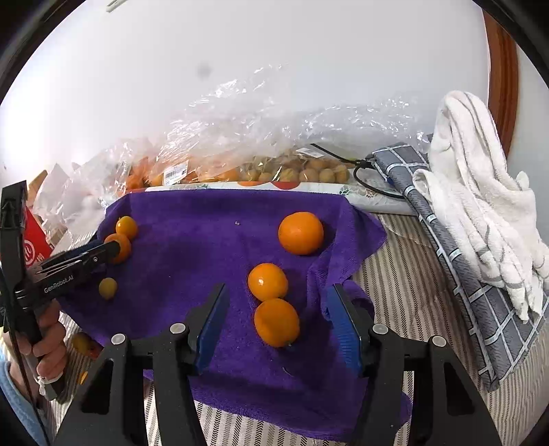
How far should the jaws open to grab the bigger orange?
roughly 1.7 inches

Compare the depth of the purple towel and the small orange fruit. Which is farther?
The purple towel is further away.

